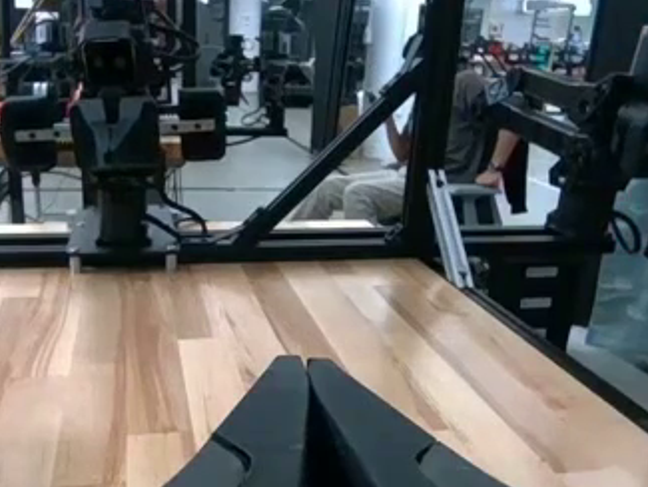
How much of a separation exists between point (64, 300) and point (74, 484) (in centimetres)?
31.7

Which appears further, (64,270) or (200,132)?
(64,270)

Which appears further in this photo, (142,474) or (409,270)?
(409,270)

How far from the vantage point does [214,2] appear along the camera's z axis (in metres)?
3.634

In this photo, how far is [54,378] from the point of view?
47.4cm

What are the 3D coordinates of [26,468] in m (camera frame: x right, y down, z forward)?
(-0.176, 0.133, 0.359)

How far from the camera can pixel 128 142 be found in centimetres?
52.9

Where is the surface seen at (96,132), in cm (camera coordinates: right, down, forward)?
(-18.4, -8.9, 51.0)

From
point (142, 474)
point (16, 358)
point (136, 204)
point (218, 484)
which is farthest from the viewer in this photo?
point (136, 204)

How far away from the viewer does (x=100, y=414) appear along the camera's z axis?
42.7 centimetres

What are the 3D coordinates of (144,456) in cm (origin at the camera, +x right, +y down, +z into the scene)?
(-11.0, 13.1, 38.1)

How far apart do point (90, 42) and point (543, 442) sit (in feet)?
1.523

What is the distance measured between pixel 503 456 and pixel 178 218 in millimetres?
553

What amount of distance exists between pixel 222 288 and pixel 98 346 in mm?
185

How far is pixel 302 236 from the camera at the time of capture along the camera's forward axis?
85.7cm

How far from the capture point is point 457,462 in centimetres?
7.0

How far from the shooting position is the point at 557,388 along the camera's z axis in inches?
20.95

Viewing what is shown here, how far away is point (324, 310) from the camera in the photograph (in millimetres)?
655

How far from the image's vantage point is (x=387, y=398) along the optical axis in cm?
49.0

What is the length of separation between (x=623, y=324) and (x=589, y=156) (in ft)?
5.099

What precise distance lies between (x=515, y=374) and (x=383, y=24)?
3.491 meters

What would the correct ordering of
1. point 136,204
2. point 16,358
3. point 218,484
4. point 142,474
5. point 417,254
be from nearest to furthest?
point 218,484 → point 142,474 → point 16,358 → point 136,204 → point 417,254

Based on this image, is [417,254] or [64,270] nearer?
[64,270]
